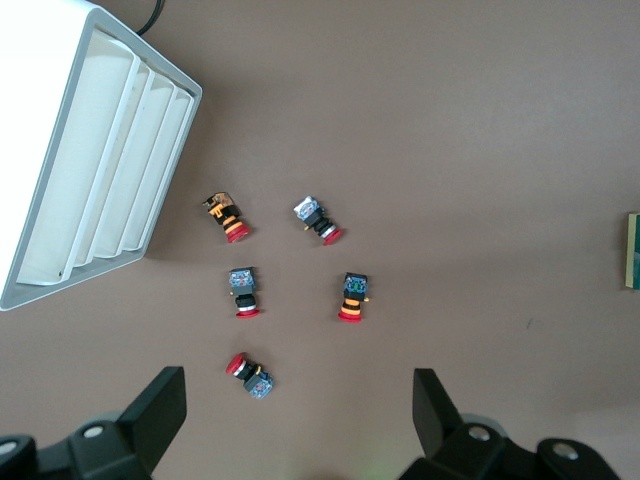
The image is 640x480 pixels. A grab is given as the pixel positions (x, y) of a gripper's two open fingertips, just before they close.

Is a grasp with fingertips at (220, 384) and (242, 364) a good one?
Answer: No

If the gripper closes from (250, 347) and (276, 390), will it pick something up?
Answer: No

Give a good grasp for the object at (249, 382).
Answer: [[241, 384], [263, 361]]

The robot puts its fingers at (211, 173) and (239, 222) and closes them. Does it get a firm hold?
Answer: No

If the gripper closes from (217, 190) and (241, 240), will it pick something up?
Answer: Yes

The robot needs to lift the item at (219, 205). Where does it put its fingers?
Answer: [[215, 224], [242, 205]]

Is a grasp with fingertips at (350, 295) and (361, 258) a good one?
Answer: No

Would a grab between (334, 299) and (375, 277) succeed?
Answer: Yes

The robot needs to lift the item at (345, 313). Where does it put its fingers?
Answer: [[337, 293], [371, 298]]

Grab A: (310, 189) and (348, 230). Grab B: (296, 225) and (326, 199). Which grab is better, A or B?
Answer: B

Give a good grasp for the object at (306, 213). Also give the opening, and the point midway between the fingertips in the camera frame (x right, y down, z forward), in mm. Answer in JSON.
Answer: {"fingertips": [[305, 231], [330, 209]], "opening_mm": 53, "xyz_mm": [-8, -38, 621]}

